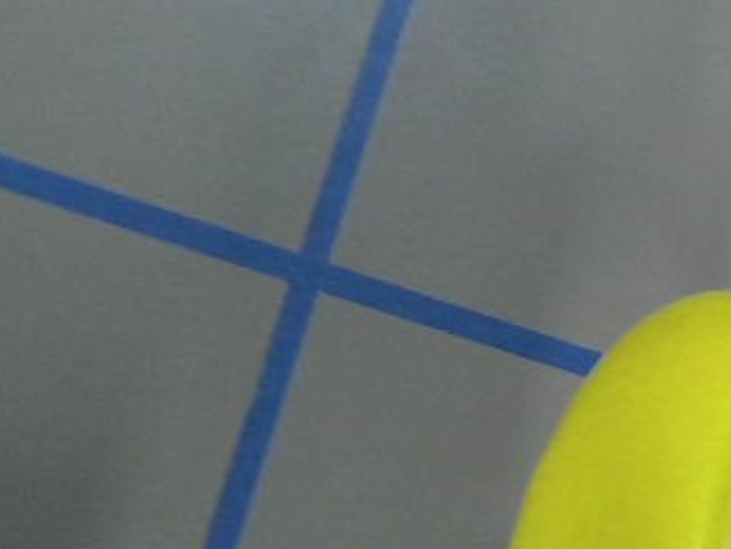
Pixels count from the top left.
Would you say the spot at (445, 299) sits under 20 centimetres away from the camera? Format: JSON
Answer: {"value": false}
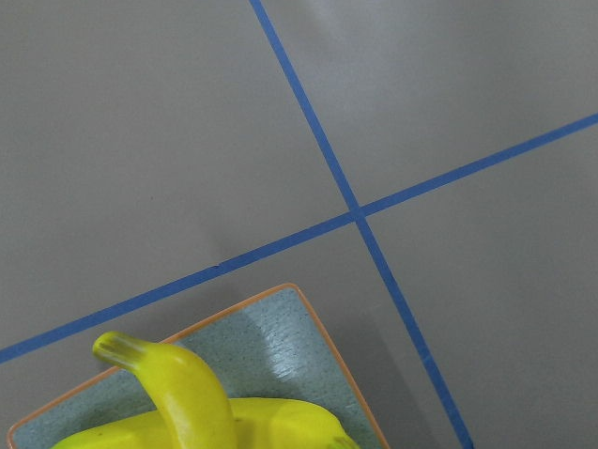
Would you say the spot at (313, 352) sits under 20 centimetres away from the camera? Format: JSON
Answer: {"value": false}
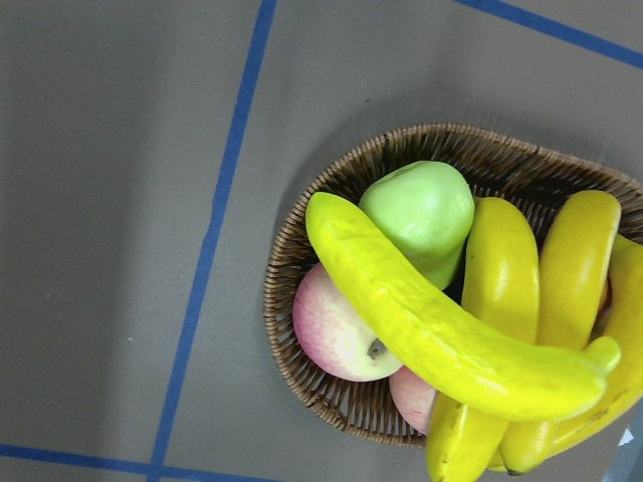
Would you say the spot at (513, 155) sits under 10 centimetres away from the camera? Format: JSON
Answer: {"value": false}
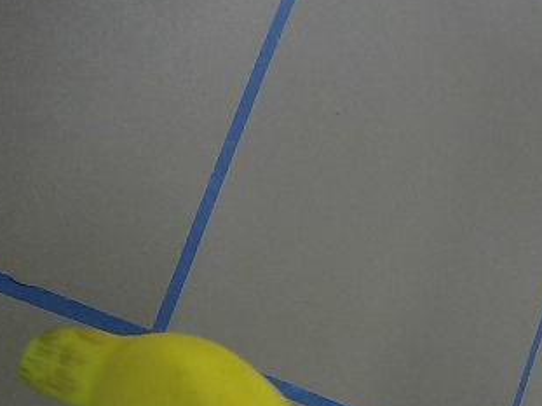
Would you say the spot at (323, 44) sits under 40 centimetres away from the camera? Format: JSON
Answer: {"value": false}
